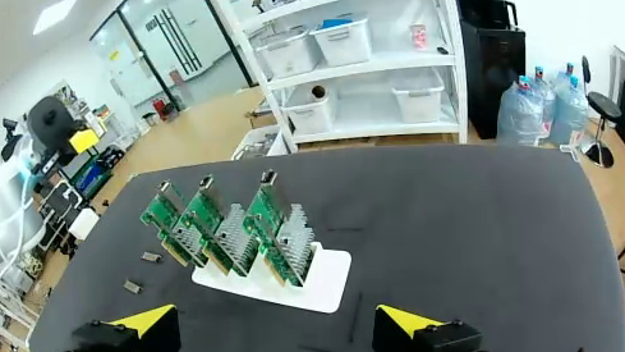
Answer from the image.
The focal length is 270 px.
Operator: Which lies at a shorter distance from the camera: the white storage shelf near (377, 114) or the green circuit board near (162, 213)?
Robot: The green circuit board
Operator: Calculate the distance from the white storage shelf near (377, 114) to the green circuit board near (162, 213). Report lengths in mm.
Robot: About 1553 millimetres
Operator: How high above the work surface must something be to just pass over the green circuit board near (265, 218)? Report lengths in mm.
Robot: About 148 millimetres
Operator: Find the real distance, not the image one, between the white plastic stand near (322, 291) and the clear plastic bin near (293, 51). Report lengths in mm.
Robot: About 1367 millimetres
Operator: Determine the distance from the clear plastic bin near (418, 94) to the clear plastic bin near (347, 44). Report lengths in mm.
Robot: About 462 millimetres
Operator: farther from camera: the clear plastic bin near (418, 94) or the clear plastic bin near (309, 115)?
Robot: The clear plastic bin near (309, 115)
